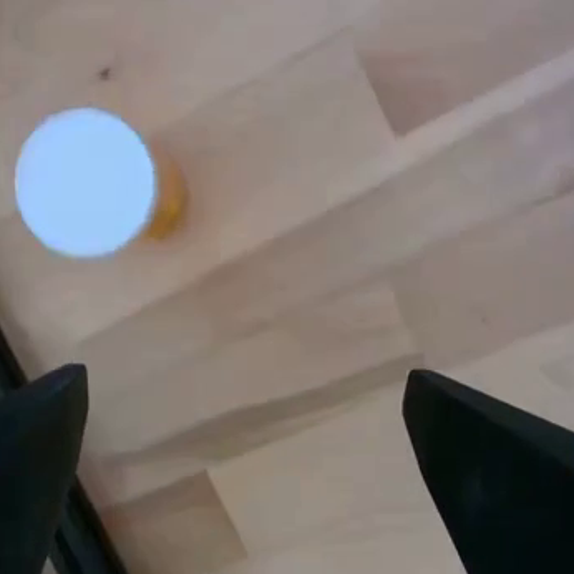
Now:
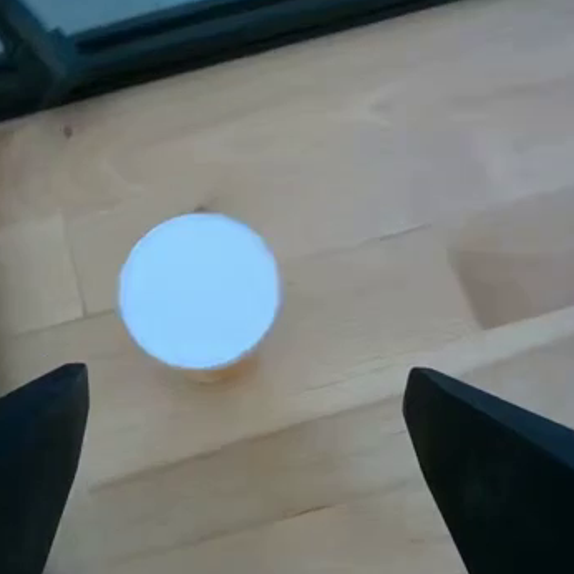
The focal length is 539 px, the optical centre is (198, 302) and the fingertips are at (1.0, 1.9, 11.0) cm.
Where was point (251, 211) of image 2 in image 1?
[155, 63]
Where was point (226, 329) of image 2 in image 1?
[115, 213]
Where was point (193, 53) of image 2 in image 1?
out of view
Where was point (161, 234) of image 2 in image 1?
[39, 142]
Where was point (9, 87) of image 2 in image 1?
out of view
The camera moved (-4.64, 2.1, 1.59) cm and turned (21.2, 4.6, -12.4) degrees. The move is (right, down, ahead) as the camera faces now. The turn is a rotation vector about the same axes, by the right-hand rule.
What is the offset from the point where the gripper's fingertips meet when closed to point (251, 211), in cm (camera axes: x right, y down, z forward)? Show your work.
Match in image 1: (155, 63)
Lens distortion: small
Without the rotation = (155, 63) rotated by (-21.2, -4.6, 12.4) degrees = (144, 267)
Shift in x = 144 - 251 = -107 px
Pixels from centre = 144 - 198 = -54 px
Depth = (focal length * move right - pixels from centre * move ahead) / shift = (539 * (-4.64) - (-54) * 1.59) / (-107) = (-2500.96 - (-85.86)) / (-107) = -2415.1 / (-107) = 22.6 cm
Right of the camera = (x - centre x) * depth / focal length = (251 - 198) * 22.6 / 539 = 2.2 cm
Down from the camera = (y - centre y) * depth / focal length = (211 - 302) * 22.6 / 539 = -3.8 cm
Offset = (right, down, depth) - fingertips = (2.2, -3.8, 22.6) - (1.0, 1.9, 11.0) = (1.2, -5.7, 11.6) cm
Between the fingers? no
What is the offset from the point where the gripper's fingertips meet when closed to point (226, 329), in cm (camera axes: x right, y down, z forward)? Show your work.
Match in image 1: (115, 213)
Lens distortion: small
Without the rotation = (115, 213) rotated by (-21.2, -4.6, 12.4) degrees = (69, 392)
Shift in x = 69 - 226 = -157 px
Pixels from centre = 69 - 198 = -129 px
Depth = (focal length * move right - pixels from centre * move ahead) / shift = (539 * (-4.64) - (-129) * 1.59) / (-157) = (-2500.96 - (-205.11)) / (-157) = -2295.85 / (-157) = 14.6 cm
Right of the camera = (x - centre x) * depth / focal length = (226 - 198) * 14.6 / 539 = 0.8 cm
Down from the camera = (y - centre y) * depth / focal length = (329 - 302) * 14.6 / 539 = 0.7 cm
Offset = (right, down, depth) - fingertips = (0.8, 0.7, 14.6) - (1.0, 1.9, 11.0) = (-0.2, -1.2, 3.6) cm
Between the fingers? no
